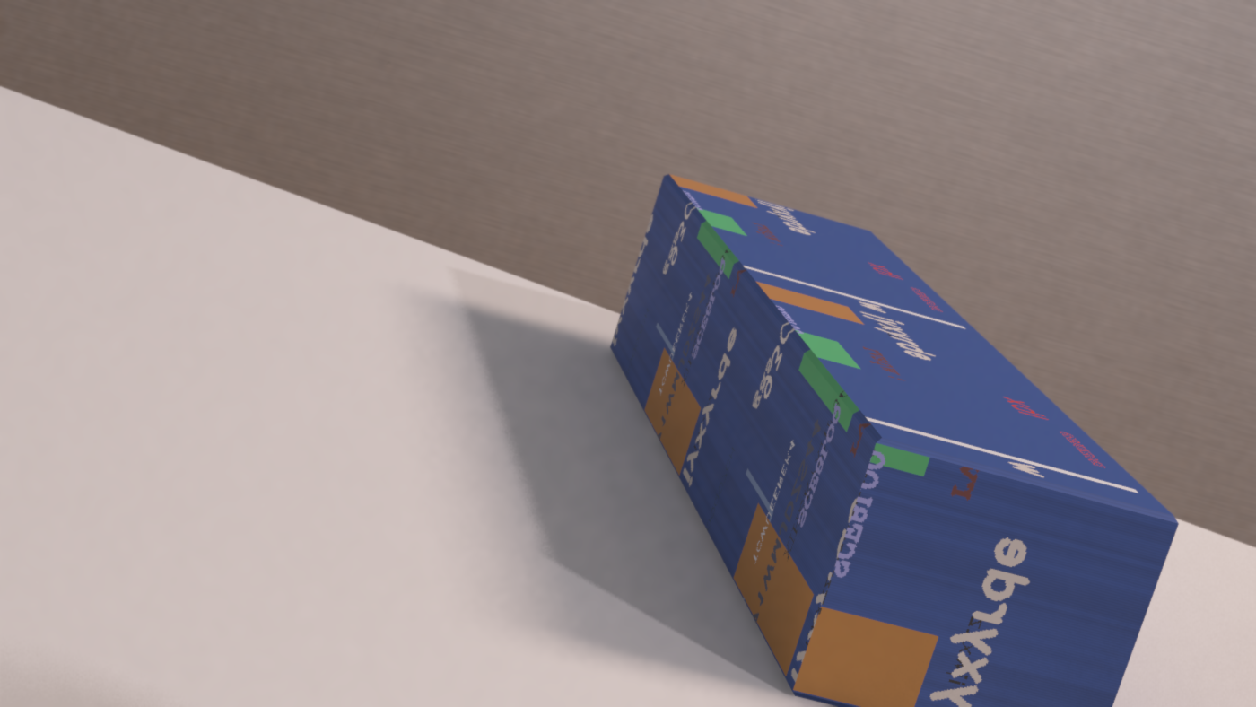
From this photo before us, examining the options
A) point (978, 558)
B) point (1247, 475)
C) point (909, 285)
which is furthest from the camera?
point (1247, 475)

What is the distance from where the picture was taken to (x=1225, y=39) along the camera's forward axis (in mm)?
3190

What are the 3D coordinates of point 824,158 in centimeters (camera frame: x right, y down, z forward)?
(22.7, -22.6, 319.4)

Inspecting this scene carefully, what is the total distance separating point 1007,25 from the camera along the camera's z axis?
10.404 ft

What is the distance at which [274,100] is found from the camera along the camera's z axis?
3.14 metres

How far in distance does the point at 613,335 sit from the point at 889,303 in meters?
0.11

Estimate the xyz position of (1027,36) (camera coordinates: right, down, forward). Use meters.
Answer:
(0.460, -0.365, 3.175)

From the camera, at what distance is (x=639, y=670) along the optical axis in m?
0.38

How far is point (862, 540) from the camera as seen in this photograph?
1.261ft

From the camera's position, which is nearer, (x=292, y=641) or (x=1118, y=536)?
(x=292, y=641)

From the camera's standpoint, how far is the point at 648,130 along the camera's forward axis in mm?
3175

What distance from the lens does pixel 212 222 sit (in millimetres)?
580

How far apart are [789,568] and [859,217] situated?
111.17 inches

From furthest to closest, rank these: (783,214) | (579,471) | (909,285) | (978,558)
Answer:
(783,214), (909,285), (579,471), (978,558)

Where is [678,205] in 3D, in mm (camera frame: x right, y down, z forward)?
(10, -29, 547)

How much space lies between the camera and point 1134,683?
451mm

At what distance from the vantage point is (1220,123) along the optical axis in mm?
3212

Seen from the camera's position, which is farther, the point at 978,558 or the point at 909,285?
the point at 909,285

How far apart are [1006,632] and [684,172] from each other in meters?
2.81

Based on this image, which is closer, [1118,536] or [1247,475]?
[1118,536]

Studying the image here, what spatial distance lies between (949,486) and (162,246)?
0.701ft

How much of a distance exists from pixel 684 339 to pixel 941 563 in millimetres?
132

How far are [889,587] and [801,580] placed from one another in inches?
0.65
